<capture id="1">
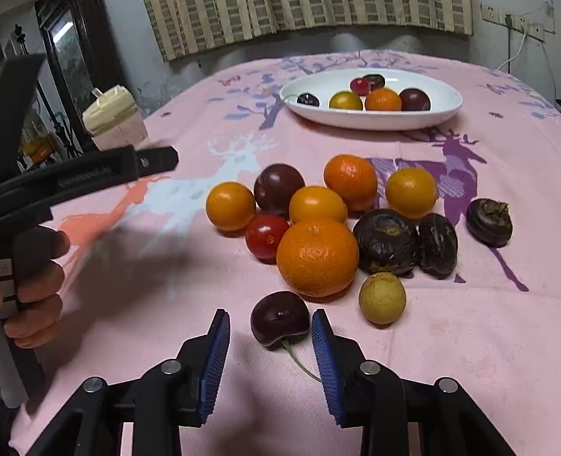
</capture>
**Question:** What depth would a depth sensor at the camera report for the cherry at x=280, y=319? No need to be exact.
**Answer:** It's 12 cm away.

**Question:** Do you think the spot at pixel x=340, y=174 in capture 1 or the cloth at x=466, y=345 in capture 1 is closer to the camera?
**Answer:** The cloth at x=466, y=345 in capture 1 is nearer.

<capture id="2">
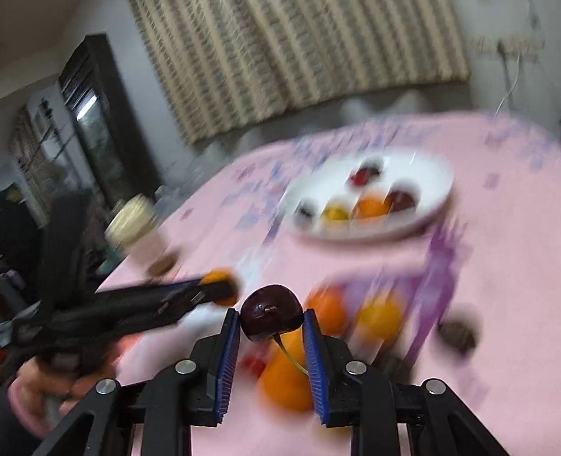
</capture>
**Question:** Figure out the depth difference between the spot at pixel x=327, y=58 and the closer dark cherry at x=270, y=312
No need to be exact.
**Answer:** By about 82 cm.

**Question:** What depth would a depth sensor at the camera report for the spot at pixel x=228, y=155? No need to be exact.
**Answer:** Its depth is about 144 cm.

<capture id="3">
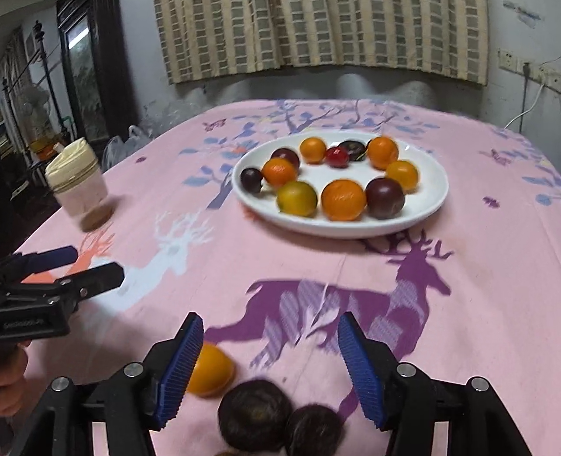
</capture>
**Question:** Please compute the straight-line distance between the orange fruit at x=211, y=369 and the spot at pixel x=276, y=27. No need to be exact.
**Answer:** The distance is about 106 cm.

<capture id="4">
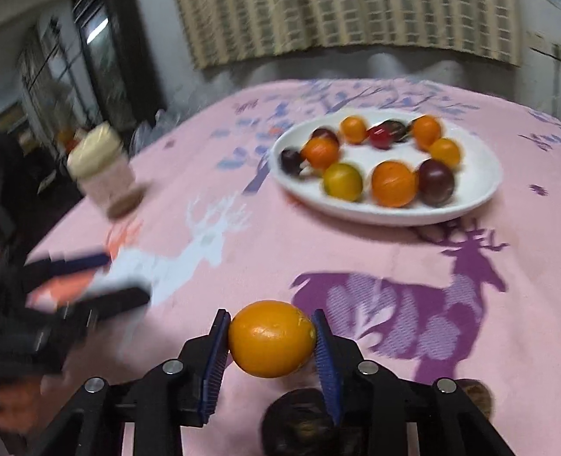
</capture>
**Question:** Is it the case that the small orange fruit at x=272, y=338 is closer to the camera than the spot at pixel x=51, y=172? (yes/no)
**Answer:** Yes

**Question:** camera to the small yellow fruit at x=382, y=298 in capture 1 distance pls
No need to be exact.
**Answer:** I'd say 12 cm.

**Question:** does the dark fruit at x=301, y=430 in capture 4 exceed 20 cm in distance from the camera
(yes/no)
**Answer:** No

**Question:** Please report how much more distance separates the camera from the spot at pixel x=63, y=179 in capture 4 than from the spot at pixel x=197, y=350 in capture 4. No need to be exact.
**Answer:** I'd say 252 cm.

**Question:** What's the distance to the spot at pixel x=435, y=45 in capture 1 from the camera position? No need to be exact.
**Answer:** About 79 cm from the camera.

